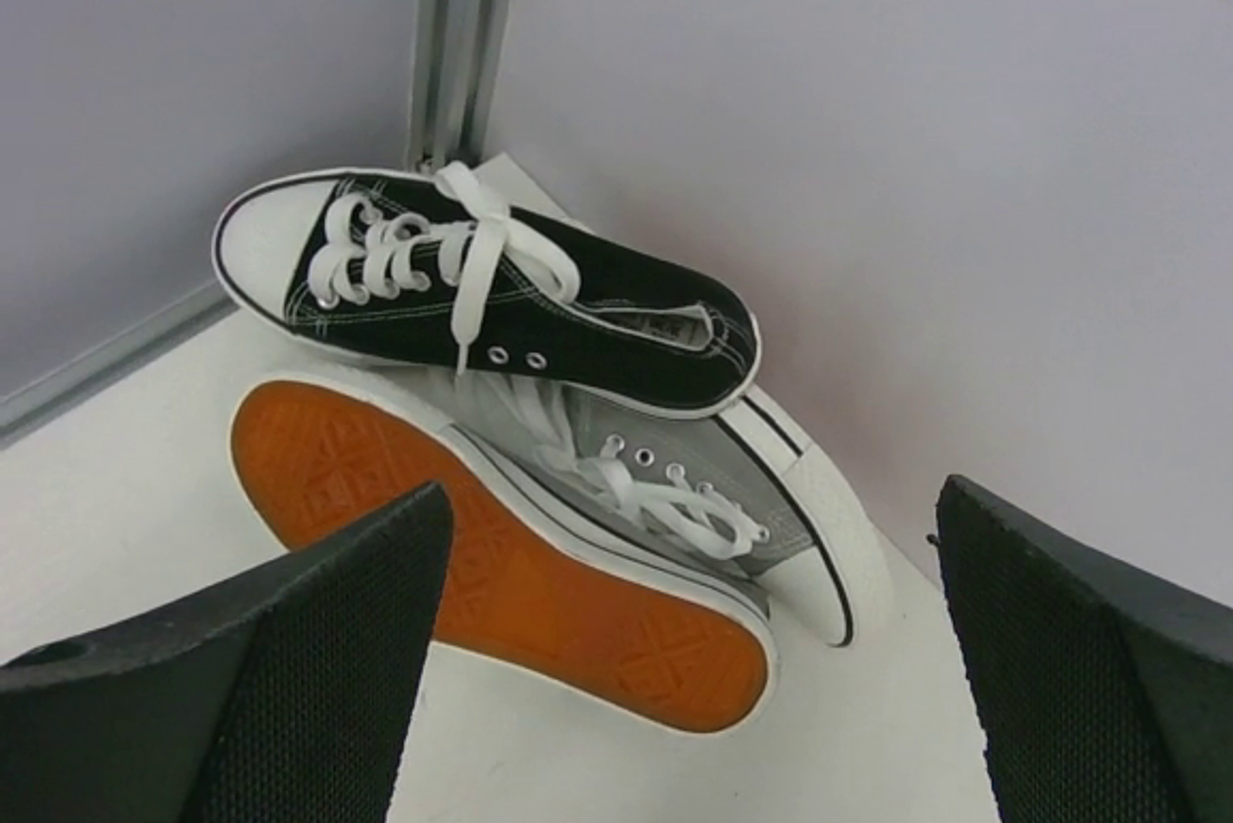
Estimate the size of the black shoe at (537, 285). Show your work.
True size ≈ 25.1 cm
Edge pixels: (218, 226), (758, 327)
Size in the image = √((758 − 218)² + (327 − 226)²) = 549 px
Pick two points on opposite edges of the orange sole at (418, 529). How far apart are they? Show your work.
True size ≈ 24.5 cm
Edge pixels: (235, 418), (736, 721)
Size in the image = √((736 − 235)² + (721 − 418)²) = 585 px
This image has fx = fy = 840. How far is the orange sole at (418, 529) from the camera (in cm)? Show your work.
Depth = focal length × true size ÷ size in the image = 840 × 24.5 ÷ 585 = 35.2 cm
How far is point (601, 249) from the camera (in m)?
0.348
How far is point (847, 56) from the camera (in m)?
0.303
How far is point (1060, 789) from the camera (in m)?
0.098
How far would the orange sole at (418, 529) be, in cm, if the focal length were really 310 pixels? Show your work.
Depth = focal length × true size ÷ size in the image = 310 × 24.5 ÷ 585 = 13.0 cm
